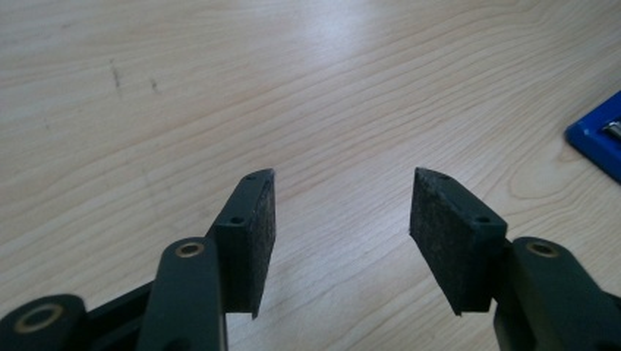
| depth at the spot at (506, 41) (cm) | 23.7 |
| depth at the spot at (204, 78) (cm) | 20.7 |
| depth at the stapler at (596, 135) (cm) | 17.4 |
| depth at the spot at (65, 155) (cm) | 17.3 |
| depth at the spot at (489, 129) (cm) | 19.1 |
| depth at the spot at (69, 242) (cm) | 14.7 |
